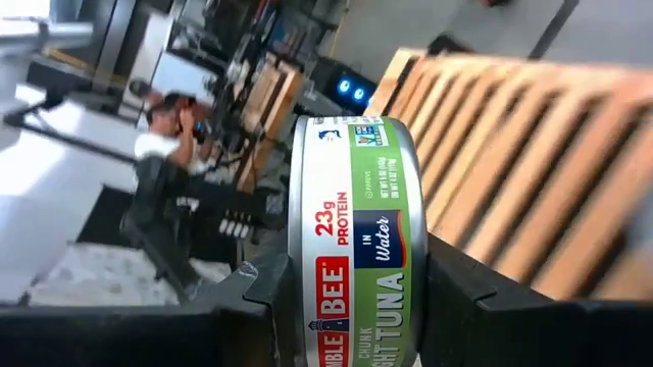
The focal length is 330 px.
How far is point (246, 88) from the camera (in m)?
2.365
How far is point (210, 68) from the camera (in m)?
4.179
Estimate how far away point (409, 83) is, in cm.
38.5
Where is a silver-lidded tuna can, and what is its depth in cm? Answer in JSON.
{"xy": [357, 220], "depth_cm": 8.1}
